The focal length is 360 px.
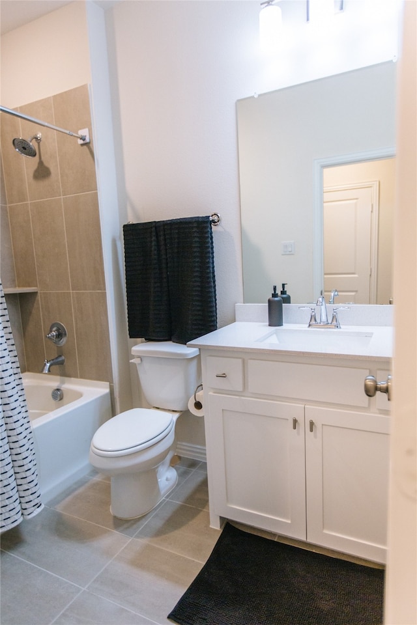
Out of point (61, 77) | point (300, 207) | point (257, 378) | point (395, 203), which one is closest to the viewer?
point (395, 203)

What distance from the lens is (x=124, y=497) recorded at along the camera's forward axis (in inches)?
66.7

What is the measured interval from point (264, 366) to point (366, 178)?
3.08 feet

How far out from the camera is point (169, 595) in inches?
51.4

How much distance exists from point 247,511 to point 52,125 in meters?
2.14

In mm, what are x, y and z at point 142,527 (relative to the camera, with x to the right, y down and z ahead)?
(-305, 992, 1655)

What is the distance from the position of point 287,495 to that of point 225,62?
2.01 m

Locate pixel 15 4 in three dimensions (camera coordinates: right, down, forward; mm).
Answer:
(-1042, -1664, 1938)

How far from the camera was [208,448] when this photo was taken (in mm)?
1568

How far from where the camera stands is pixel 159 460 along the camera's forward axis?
166cm

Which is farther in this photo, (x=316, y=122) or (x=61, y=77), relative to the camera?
(x=61, y=77)

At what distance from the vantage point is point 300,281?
1771 millimetres

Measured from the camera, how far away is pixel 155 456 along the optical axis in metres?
1.62

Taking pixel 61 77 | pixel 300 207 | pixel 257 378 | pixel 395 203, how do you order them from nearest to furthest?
pixel 395 203
pixel 257 378
pixel 300 207
pixel 61 77

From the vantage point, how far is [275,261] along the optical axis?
1.82m

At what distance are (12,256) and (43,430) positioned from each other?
1.25 m

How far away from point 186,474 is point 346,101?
2046 millimetres

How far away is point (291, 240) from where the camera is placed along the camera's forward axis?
1.77 metres

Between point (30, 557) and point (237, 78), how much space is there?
2373 mm

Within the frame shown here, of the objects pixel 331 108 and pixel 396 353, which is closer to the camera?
pixel 396 353

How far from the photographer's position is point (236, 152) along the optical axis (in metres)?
1.83

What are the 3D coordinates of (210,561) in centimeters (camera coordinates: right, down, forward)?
(1, 100, 143)

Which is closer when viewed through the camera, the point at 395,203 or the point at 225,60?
the point at 395,203
